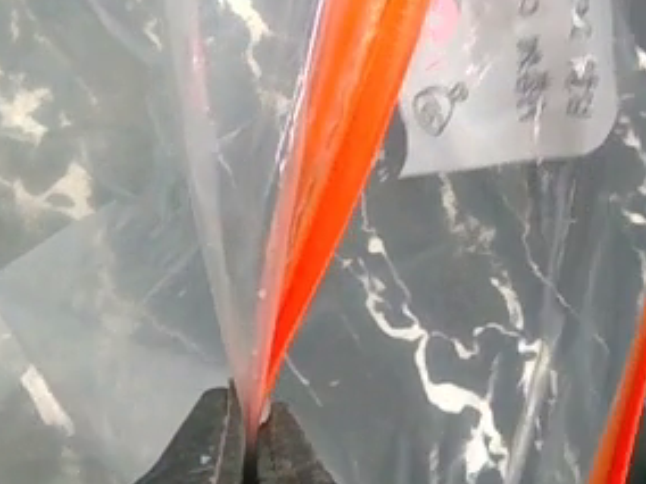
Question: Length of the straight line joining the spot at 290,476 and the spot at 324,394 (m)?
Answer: Around 0.275 meters

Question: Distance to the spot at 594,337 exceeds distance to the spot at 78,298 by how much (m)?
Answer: Around 0.099 meters

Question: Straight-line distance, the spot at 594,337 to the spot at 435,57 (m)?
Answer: Around 0.141 meters

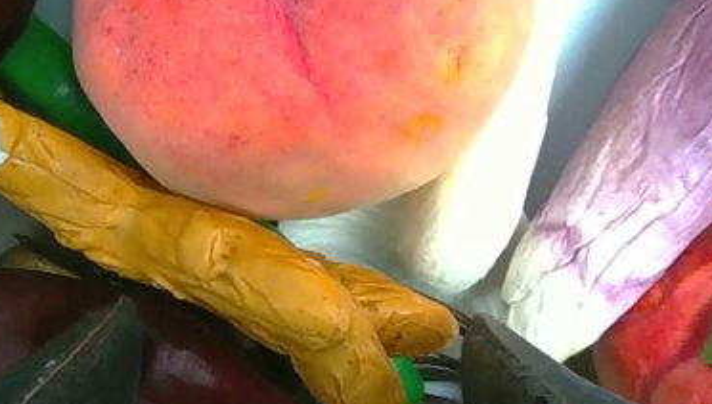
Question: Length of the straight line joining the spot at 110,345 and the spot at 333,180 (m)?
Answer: Around 0.043 meters

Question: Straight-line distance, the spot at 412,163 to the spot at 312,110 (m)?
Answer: Around 0.020 meters

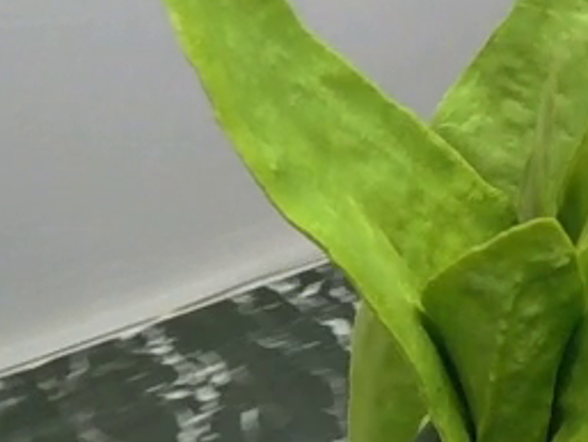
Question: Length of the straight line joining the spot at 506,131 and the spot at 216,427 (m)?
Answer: Around 0.603 meters

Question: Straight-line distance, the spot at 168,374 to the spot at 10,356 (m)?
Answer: Around 0.108 meters

